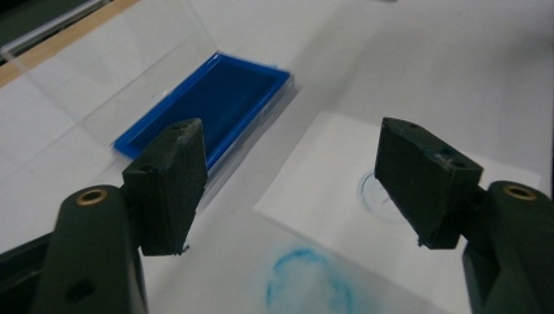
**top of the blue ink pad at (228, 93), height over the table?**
About 1.6 centimeters

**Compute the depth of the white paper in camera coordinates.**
About 18.9 centimeters

